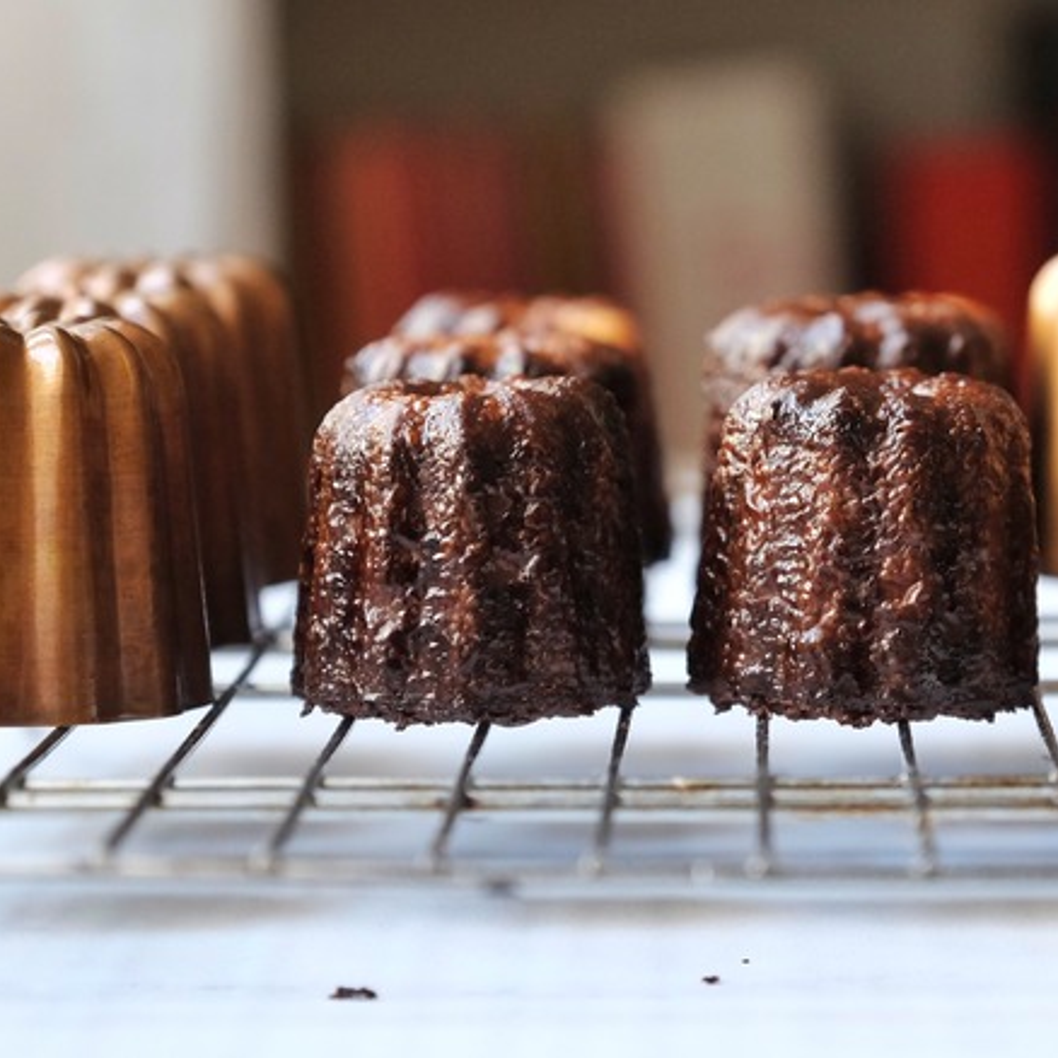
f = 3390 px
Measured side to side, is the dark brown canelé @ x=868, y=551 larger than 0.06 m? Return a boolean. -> false
